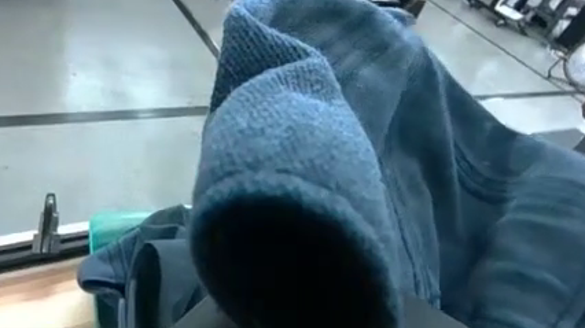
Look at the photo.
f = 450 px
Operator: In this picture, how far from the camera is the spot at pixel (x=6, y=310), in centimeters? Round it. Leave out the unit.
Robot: 39
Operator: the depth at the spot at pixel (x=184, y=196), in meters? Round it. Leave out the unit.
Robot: 1.86
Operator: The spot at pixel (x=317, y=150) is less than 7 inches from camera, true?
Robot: yes
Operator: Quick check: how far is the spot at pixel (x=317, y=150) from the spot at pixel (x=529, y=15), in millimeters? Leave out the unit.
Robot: 6023
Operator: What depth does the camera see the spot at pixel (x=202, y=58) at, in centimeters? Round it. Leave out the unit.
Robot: 286
